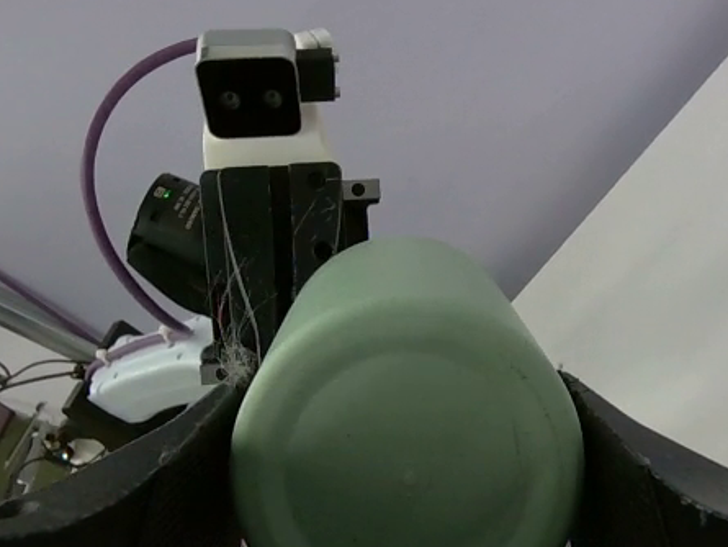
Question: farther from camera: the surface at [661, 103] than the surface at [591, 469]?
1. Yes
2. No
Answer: 1.

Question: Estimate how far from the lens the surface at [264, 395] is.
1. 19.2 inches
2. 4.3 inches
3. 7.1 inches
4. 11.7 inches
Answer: 2.

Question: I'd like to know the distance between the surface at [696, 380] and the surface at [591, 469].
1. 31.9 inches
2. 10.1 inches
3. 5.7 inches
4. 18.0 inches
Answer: 4.

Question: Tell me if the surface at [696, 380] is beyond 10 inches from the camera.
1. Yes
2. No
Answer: 1.

